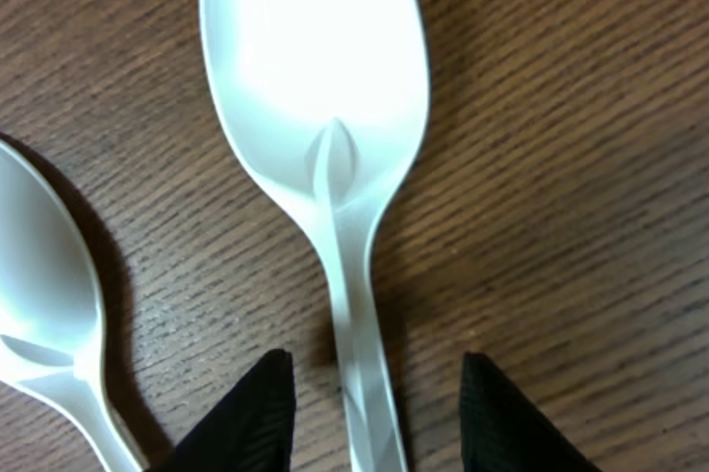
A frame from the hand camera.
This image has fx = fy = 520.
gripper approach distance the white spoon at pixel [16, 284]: 15 mm
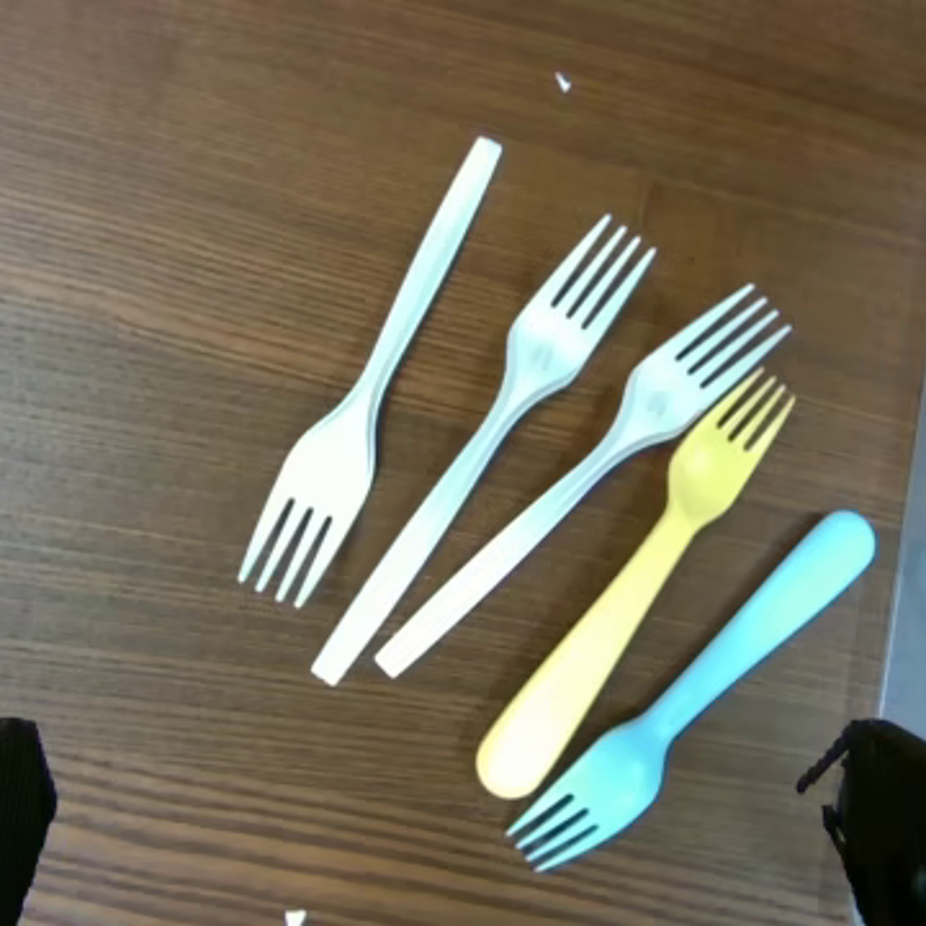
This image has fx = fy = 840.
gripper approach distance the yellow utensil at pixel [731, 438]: 186 mm
